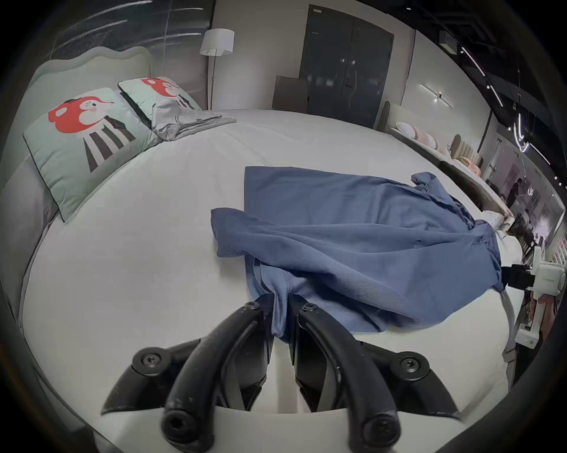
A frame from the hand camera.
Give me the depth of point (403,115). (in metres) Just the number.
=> 1.969
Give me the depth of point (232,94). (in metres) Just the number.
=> 1.887
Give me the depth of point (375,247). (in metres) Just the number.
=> 0.192
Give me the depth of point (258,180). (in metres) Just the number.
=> 0.276
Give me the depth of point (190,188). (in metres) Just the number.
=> 0.249
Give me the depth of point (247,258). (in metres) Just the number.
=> 0.166
